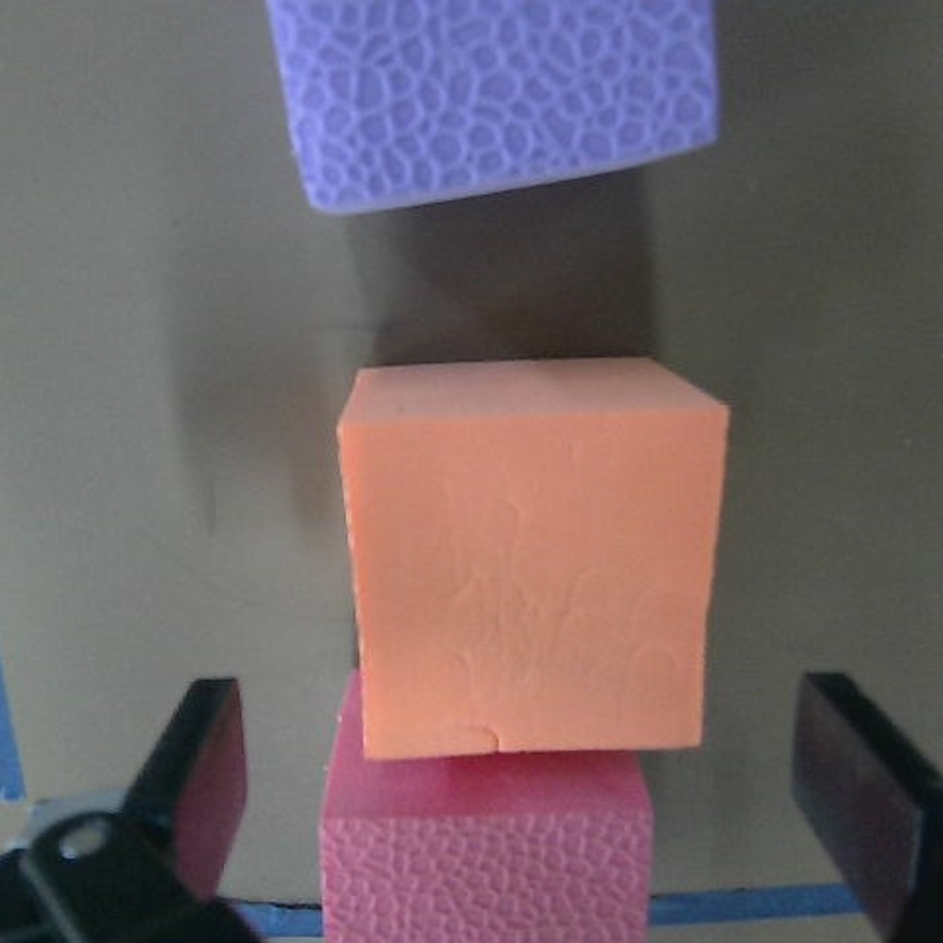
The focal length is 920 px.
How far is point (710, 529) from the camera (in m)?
0.147
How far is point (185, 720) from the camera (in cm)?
12.6
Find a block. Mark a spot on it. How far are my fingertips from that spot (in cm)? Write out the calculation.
Where the fingertips would meet: pixel (518, 691), depth ≈ 15.9 cm
Block: pixel (421, 99), depth ≈ 12.6 cm
Forward = object depth - fingertip depth = 12.6 - 15.9 = -3.3 cm
Right of the fingertips ≈ -1.6 cm
Down from the fingertips ≈ -8.9 cm
Total distance = √(forward² + right² + down²) = √((-3.3)² + (-1.6)² + (-8.9)²) = 9.6 cm
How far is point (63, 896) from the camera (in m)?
0.088
